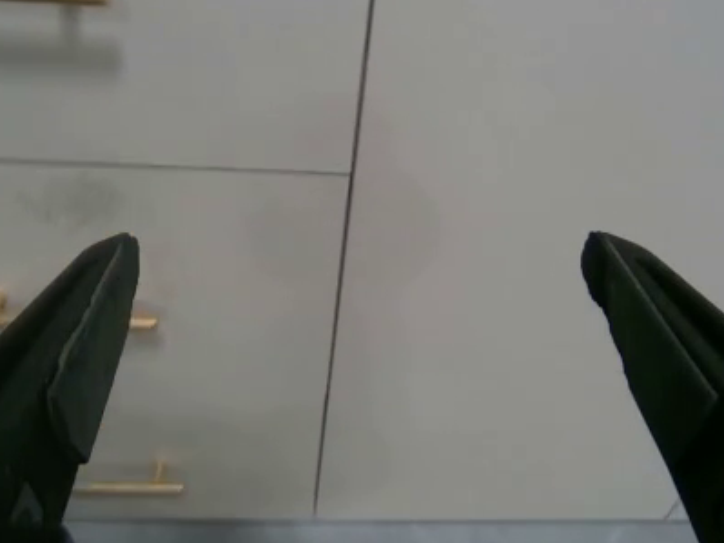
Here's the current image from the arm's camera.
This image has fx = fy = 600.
Does the point at (342,474) appear deeper in the image than the point at (514,253)?
1. No
2. Yes
2
For this image, determine the depth of the point at (568,51).
1. 0.327 m
2. 0.656 m
1
Quick sanity check: the point at (322,109) more than 0.6 m out from the camera?
1. No
2. Yes
1
What's the depth to the point at (17,146)?
1. 0.174 m
2. 0.332 m
3. 0.635 m
2
Range to the point at (387,347)?
1. 0.471 m
2. 1.033 m
1
distance from camera to the point at (316,454)?
1. 0.376 m
2. 0.560 m
2
Tell me the distance between the point at (387,347) and the point at (342,474).
1. 0.187 m
2. 0.121 m
1
